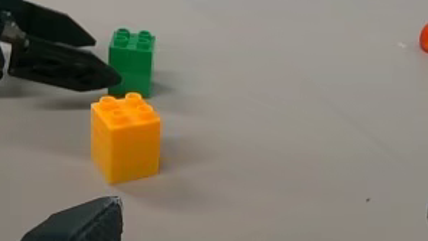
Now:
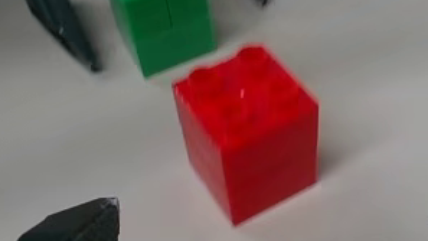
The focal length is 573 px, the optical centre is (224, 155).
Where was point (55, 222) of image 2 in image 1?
on the gripper
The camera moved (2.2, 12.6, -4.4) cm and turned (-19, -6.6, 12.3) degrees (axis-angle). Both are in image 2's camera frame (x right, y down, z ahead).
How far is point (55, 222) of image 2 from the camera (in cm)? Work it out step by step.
Match in image 1: it moves with the camera, so can't triangulate
Depth ≈ 8.3 cm
